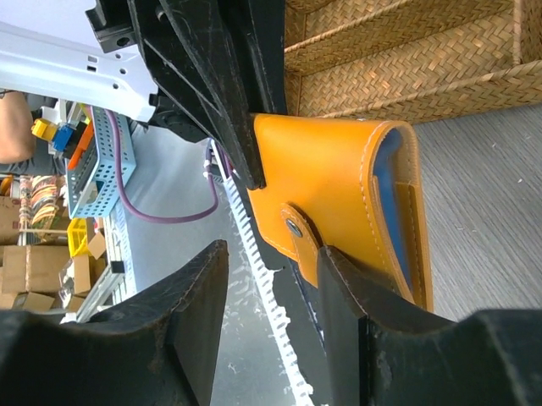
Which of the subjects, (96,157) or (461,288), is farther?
(96,157)

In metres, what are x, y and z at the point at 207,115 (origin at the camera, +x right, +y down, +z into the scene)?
(-0.030, -0.042, 0.175)

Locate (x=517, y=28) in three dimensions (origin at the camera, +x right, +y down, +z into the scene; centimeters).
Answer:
(15.5, -11.0, 22.5)

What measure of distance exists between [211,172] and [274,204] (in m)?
0.42

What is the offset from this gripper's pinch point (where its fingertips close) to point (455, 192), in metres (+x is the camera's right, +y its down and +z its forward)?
(0.154, -0.026, 0.153)

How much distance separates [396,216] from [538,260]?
0.691ft

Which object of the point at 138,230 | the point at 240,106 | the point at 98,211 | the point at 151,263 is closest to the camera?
the point at 240,106

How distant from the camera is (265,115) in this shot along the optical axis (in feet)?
0.48

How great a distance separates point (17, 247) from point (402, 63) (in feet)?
12.26

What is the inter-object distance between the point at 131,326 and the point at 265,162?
0.342 ft

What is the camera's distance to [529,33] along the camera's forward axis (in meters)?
0.24

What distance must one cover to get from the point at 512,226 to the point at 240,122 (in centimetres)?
23.3

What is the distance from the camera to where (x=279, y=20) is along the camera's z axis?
138 mm

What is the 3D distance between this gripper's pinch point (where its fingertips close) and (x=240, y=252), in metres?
0.36

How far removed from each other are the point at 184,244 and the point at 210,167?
0.470ft

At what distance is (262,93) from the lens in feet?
0.49

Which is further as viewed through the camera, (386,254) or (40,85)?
(40,85)

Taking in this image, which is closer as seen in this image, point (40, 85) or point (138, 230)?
point (40, 85)

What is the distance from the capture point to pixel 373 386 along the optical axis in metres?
0.06

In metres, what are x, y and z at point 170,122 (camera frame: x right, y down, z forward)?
(-0.115, -0.093, 0.422)

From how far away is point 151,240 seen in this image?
0.72 meters

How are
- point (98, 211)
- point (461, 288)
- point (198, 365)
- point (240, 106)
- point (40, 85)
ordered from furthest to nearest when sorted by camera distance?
point (98, 211)
point (40, 85)
point (461, 288)
point (240, 106)
point (198, 365)

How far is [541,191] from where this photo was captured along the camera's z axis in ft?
0.84

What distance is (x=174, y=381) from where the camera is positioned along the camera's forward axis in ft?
0.22

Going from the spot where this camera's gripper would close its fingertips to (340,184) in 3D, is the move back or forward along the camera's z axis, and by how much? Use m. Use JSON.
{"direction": "back", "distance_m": 0.038}

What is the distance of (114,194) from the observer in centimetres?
82.8

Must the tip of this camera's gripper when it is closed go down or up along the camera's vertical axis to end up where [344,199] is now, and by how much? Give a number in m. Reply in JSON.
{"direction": "up", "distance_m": 0.019}
